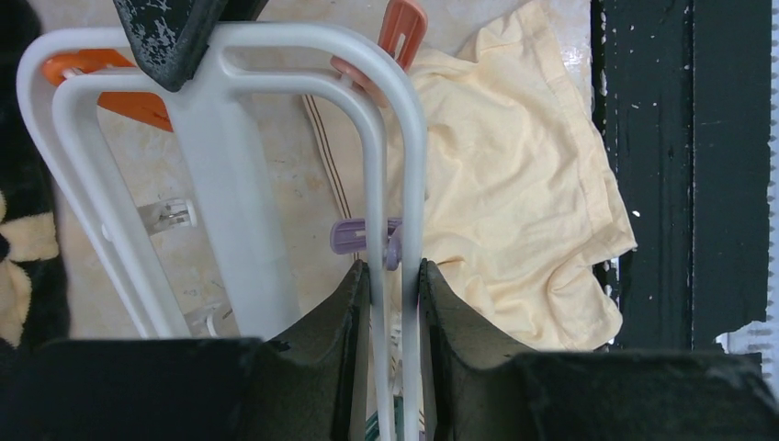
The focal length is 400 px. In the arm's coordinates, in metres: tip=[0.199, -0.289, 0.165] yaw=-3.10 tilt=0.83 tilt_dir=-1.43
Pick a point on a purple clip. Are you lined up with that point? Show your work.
Purple clip: pixel (347, 233)
Spot straight below the gripper: (395, 272)
Error right in the image ≈ -0.018 m
Error up in the image ≈ 0.014 m
Image right, in the arm's axes = (cos(yaw), sin(yaw)) = (cos(-3.10), sin(-3.10)) = (-0.999, -0.042)
Image up, in the arm's axes = (-sin(yaw), cos(yaw)) = (0.042, -0.999)
Move = error right * image right + error up * image up = -0.018 * (-0.999, -0.042) + 0.014 * (0.042, -0.999) = (0.019, -0.013) m
Target = tip + move = (0.199, -0.289) + (0.019, -0.013) = (0.218, -0.302) m
Distance to move = sqrt(0.019^2 + (-0.013)^2) = 0.023 m
Lined up (within 0.02 m)? 0.023 >= 0.02, so no
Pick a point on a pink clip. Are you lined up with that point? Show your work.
Pink clip: pixel (404, 23)
Spot straight below the gripper: (395, 272)
Error right in the image ≈ 0.004 m
Error up in the image ≈ 0.082 m
Image right, in the arm's axes = (cos(yaw), sin(yaw)) = (cos(-3.10), sin(-3.10)) = (-0.999, -0.042)
Image up, in the arm's axes = (-sin(yaw), cos(yaw)) = (0.042, -0.999)
Move = error right * image right + error up * image up = 0.004 * (-0.999, -0.042) + 0.082 * (0.042, -0.999) = (-0.001, -0.082) m
Target = tip + move = (0.199, -0.289) + (-0.001, -0.082) = (0.198, -0.371) m
Distance to move = sqrt((-0.001)^2 + (-0.082)^2) = 0.082 m
Lined up (within 0.02 m)? 0.082 >= 0.02, so no
